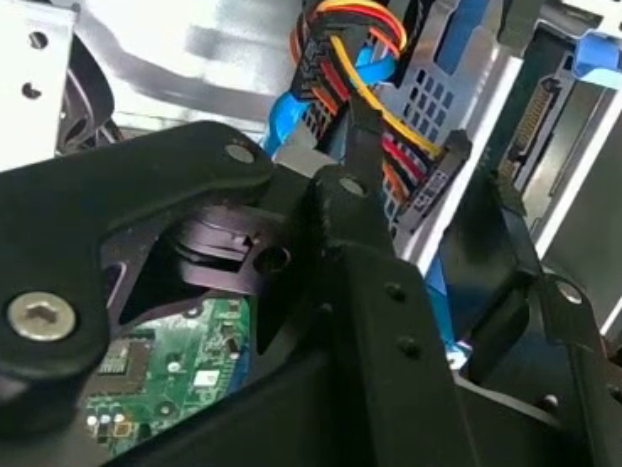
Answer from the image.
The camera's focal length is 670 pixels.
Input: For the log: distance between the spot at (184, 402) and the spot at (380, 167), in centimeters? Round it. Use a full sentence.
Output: The straight-line distance between the spot at (184, 402) and the spot at (380, 167) is 31 cm.
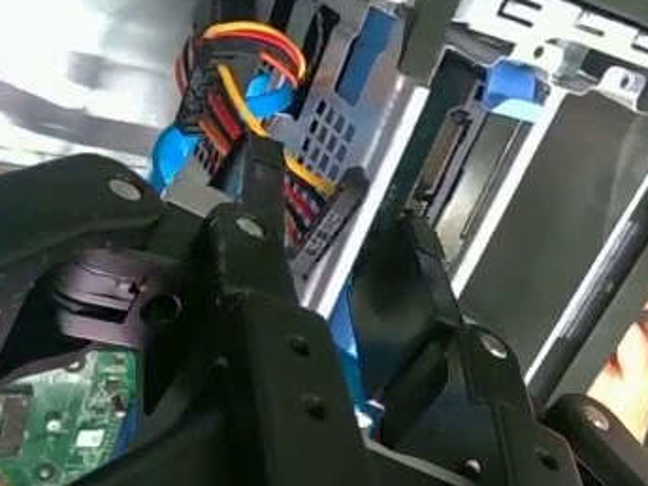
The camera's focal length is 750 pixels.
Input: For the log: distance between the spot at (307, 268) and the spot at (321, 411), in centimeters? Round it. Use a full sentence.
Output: The straight-line distance between the spot at (307, 268) and the spot at (321, 411) is 14 cm.
